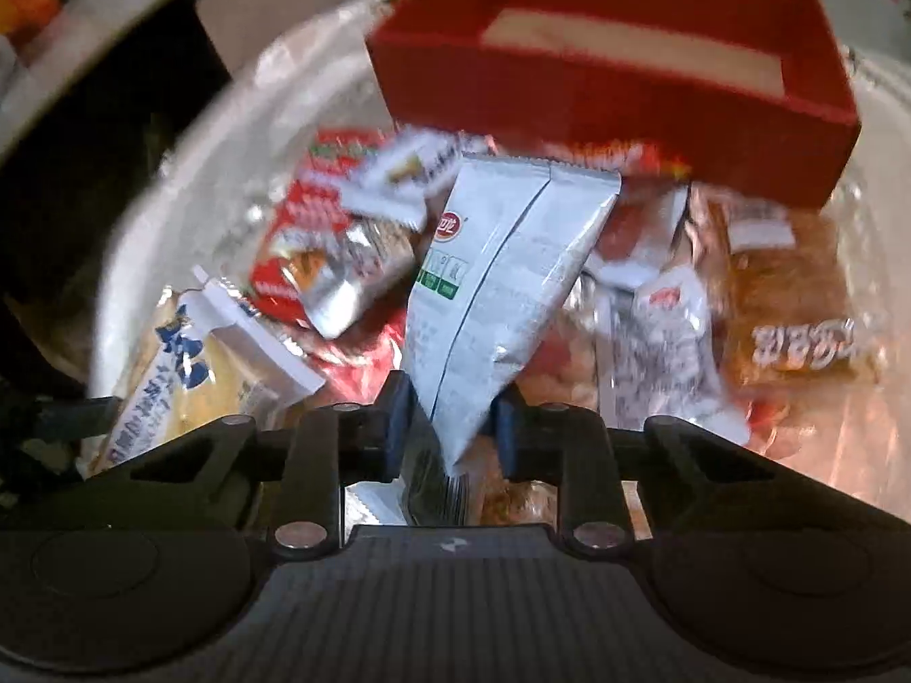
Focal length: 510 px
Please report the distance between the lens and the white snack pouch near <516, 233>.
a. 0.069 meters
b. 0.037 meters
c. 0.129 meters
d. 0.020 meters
c

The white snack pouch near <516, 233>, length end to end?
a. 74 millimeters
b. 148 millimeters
a

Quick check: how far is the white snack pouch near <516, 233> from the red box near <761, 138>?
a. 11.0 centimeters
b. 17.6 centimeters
b

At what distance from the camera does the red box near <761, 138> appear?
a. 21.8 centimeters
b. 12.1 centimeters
a

